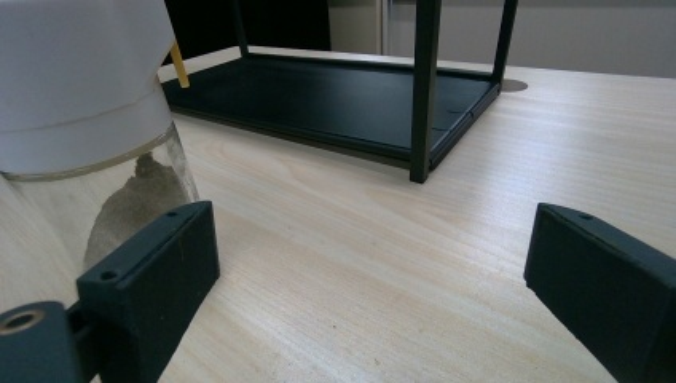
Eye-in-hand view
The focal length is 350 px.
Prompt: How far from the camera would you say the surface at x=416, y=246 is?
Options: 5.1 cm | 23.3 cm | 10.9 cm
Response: 23.3 cm

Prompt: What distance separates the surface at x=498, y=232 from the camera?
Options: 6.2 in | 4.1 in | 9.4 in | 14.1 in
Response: 9.4 in

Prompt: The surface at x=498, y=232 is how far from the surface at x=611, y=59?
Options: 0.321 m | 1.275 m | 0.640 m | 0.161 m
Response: 1.275 m

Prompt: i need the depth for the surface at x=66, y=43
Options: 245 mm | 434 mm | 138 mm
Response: 138 mm

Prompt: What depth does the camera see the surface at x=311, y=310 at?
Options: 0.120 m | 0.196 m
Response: 0.196 m

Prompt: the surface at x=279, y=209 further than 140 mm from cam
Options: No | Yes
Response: Yes

